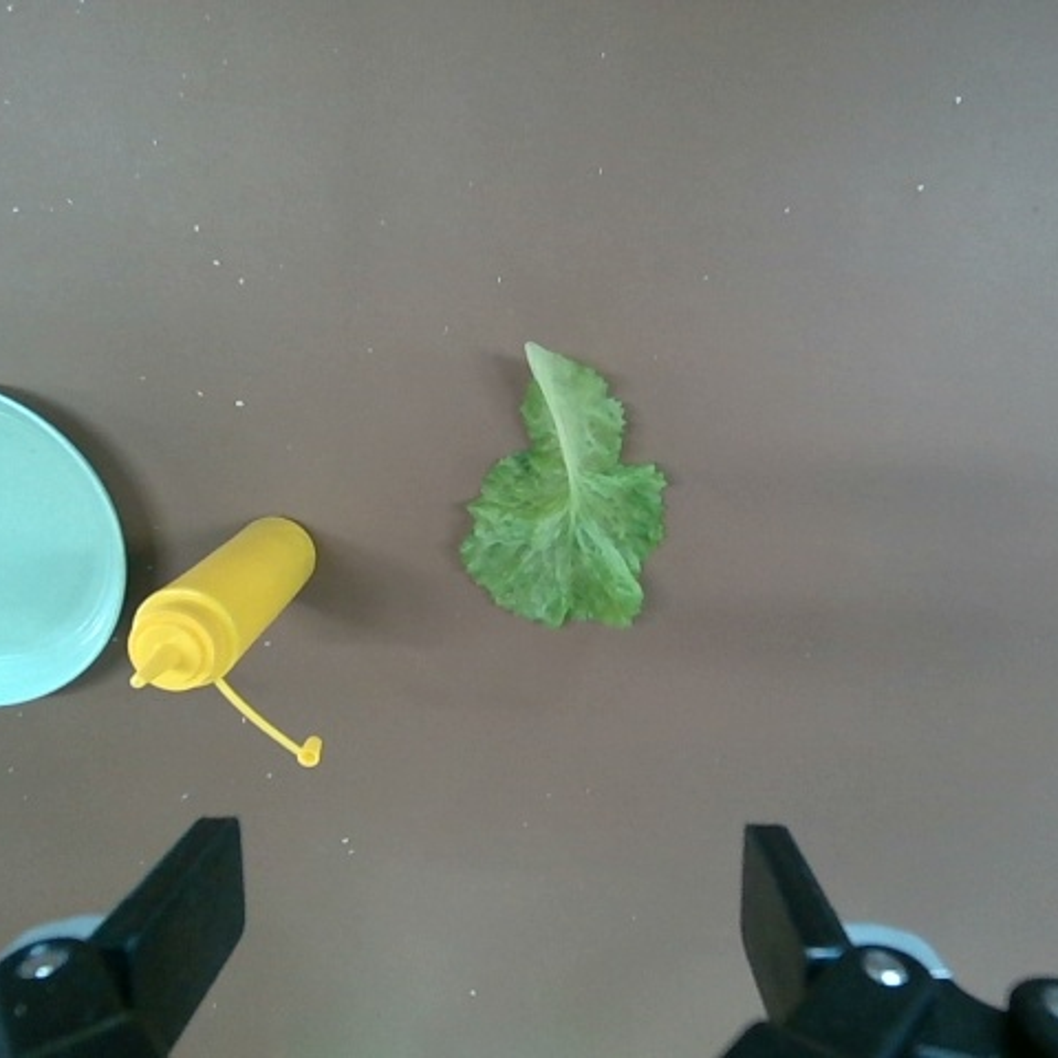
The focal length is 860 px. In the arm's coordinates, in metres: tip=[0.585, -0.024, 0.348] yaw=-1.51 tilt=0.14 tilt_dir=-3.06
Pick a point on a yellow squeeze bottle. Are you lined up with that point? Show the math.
Yellow squeeze bottle: pixel (201, 622)
Spot straight below the gripper: (529, 489)
Offset right in the picture: about -0.140 m
Offset up in the picture: about -0.030 m
Picture right, in the arm's axes = (cos(yaw), sin(yaw)) = (cos(-1.51), sin(-1.51)) = (0.061, -0.998)
Picture up, in the arm's axes = (-sin(yaw), cos(yaw)) = (0.998, 0.061)
Move = offset right * picture right + offset up * picture up = -0.140 * (0.061, -0.998) + (-0.030) * (0.998, 0.061) = (-0.038, 0.138) m
New position = tip + move = (0.585, -0.024) + (-0.038, 0.138) = (0.547, 0.114) m
Length of the move = sqrt((-0.038)^2 + 0.138^2) = 0.143 m
Lined up (within 0.02 m)? 0.143 >= 0.02, so no
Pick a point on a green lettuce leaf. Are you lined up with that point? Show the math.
Green lettuce leaf: pixel (567, 519)
Spot straight below the gripper: (529, 489)
Offset right in the picture: about 0.022 m
Offset up in the picture: about -0.015 m
Picture right, in the arm's axes = (cos(yaw), sin(yaw)) = (cos(-1.51), sin(-1.51)) = (0.061, -0.998)
Picture up, in the arm's axes = (-sin(yaw), cos(yaw)) = (0.998, 0.061)
Move = offset right * picture right + offset up * picture up = 0.022 * (0.061, -0.998) + (-0.015) * (0.998, 0.061) = (-0.014, -0.023) m
New position = tip + move = (0.585, -0.024) + (-0.014, -0.023) = (0.571, -0.047) m
Length of the move = sqrt((-0.014)^2 + (-0.023)^2) = 0.027 m
Lined up (within 0.02 m)? 0.027 >= 0.02, so no
